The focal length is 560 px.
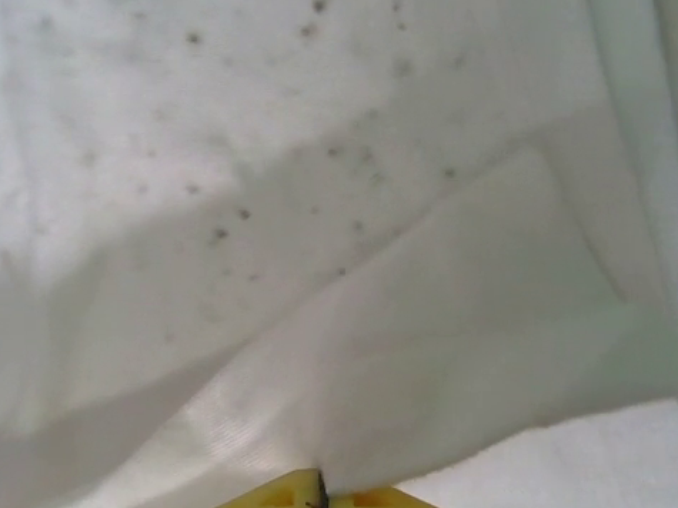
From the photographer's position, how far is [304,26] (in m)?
0.132

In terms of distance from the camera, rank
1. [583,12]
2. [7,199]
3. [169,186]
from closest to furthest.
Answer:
[583,12] < [169,186] < [7,199]

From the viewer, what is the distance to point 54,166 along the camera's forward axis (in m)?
0.175

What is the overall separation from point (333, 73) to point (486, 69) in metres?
0.035

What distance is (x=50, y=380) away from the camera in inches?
8.44

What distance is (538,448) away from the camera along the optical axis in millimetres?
138

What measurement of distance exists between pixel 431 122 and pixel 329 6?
1.36 inches

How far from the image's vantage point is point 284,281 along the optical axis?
157mm

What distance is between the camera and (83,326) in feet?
0.644

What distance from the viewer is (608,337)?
4.83 inches

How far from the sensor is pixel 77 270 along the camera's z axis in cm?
18.7

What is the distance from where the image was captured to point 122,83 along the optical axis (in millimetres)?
155

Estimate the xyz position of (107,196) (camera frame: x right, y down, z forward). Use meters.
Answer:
(-0.071, -0.018, 0.171)

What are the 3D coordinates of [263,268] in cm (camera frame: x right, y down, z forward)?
(-2.1, 0.4, 15.9)

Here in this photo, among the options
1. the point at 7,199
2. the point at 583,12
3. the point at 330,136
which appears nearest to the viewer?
the point at 583,12

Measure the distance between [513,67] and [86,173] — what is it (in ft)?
0.411

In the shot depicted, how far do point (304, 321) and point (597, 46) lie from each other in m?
0.094

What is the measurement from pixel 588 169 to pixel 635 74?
1.9 cm

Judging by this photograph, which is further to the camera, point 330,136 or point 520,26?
point 330,136

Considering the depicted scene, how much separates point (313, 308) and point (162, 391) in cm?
7.2

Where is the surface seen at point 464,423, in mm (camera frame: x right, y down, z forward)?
(28, 38, 125)

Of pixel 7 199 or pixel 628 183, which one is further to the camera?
pixel 7 199

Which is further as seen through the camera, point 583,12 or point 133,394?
point 133,394
